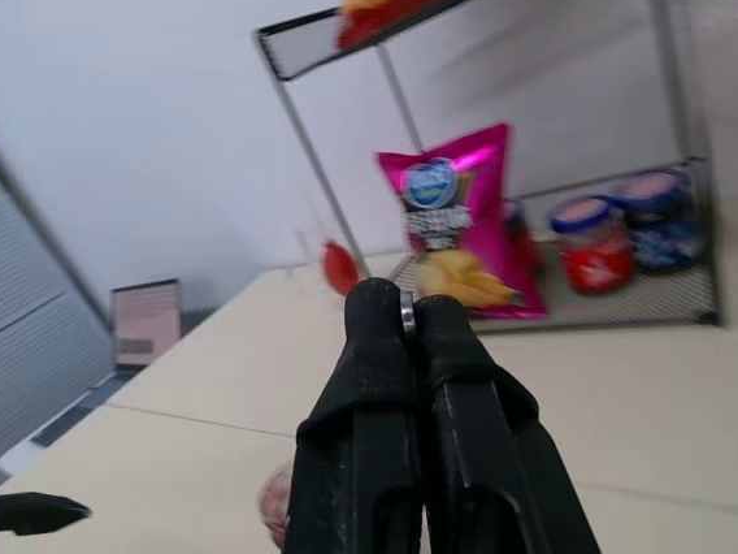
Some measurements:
**Question:** depth from camera for the spot at (594, 284)
**Answer:** Measured from the camera, the spot at (594, 284) is 47.8 centimetres away.

**Question:** depth from camera for the spot at (230, 316)
**Answer:** Measured from the camera, the spot at (230, 316) is 86.0 centimetres away.

**Question:** depth from camera for the spot at (354, 363)
**Answer:** Measured from the camera, the spot at (354, 363) is 7.3 centimetres away.

**Question:** depth from camera for the spot at (408, 408)
**Answer:** Measured from the camera, the spot at (408, 408) is 6.4 centimetres away.

**Question:** depth from camera for the spot at (708, 236)
**Answer:** Measured from the camera, the spot at (708, 236) is 47.1 centimetres away.

